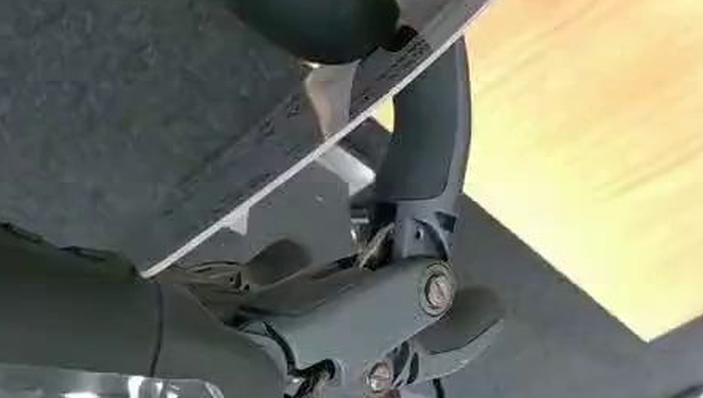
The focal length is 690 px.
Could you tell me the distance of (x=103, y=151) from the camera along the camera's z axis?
1.270 m

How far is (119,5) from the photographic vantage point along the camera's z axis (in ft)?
3.412

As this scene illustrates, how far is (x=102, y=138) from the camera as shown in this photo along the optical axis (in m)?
1.242

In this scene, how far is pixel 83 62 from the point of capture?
43.65 inches

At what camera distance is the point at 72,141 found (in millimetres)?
1237

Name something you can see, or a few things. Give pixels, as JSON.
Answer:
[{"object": "card", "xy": [411, 43]}]
